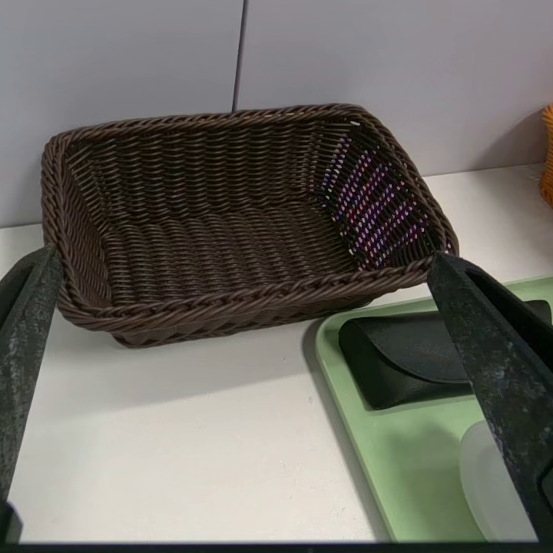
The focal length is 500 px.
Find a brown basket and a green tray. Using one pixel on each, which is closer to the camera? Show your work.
Brown basket: at (238, 221), depth ≈ 49.1 cm
Green tray: at (405, 436), depth ≈ 37.3 cm
Depths: 37.3 < 49.1
Closer: green tray
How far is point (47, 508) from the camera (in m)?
0.334
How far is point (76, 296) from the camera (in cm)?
32.1
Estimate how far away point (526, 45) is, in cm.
45.4
